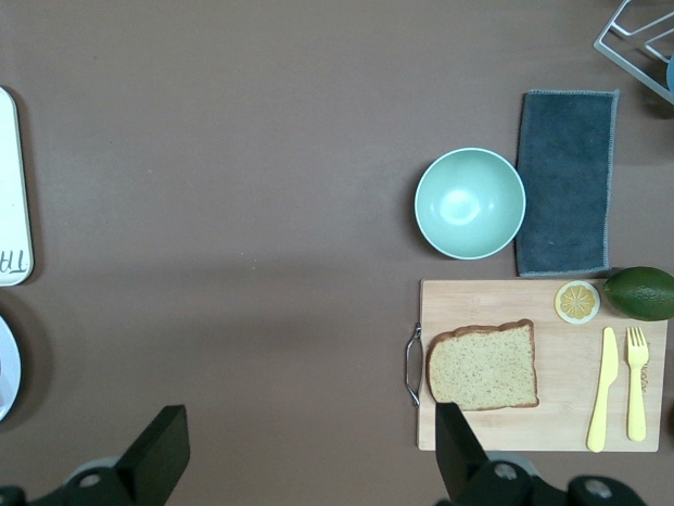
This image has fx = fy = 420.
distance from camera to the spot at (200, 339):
0.575m
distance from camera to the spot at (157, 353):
0.578m
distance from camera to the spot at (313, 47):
0.539m
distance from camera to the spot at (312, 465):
0.587m
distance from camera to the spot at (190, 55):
0.543m
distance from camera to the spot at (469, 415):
0.568m
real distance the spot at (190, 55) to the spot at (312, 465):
0.577m
